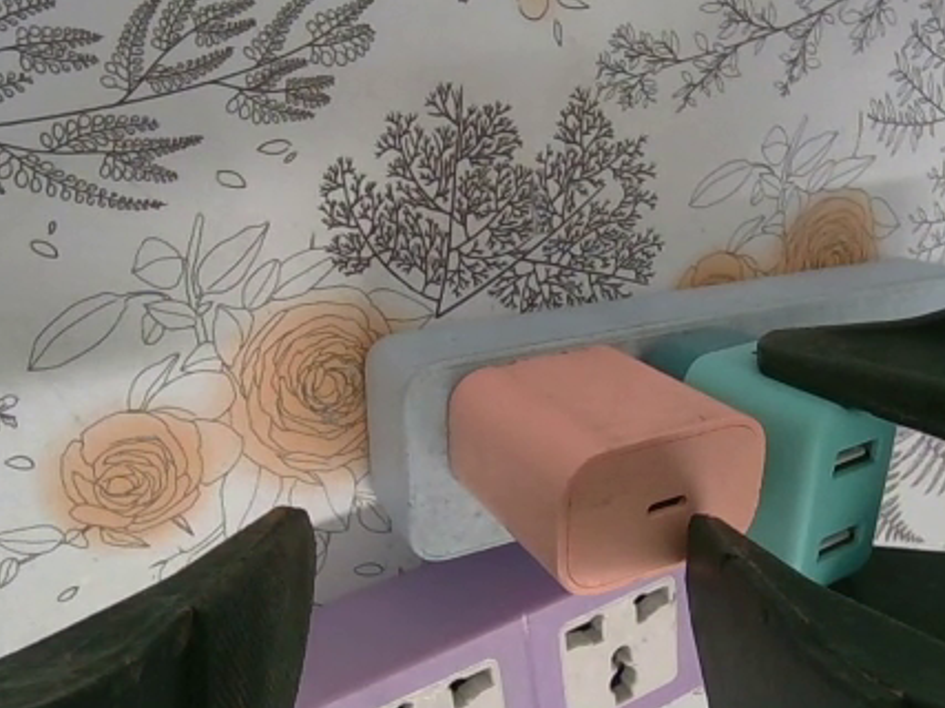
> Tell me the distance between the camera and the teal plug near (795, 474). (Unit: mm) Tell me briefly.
154 millimetres or so.
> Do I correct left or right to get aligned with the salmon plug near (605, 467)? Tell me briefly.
Right!
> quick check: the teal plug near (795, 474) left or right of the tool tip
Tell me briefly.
Right, I think.
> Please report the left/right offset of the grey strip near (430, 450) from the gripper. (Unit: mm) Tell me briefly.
Maybe 13 millimetres to the left.
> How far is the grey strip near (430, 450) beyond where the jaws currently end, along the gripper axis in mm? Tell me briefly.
About 23 millimetres.
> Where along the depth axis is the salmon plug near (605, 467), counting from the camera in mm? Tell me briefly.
135 millimetres, roughly.
